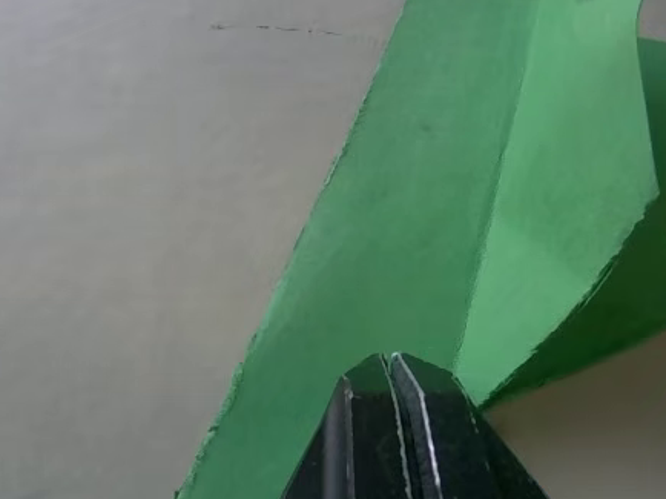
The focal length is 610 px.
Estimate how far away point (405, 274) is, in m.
0.12
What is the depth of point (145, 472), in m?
0.10
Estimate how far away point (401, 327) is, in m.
0.11
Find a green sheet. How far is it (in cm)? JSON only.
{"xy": [490, 237], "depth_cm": 12.1}
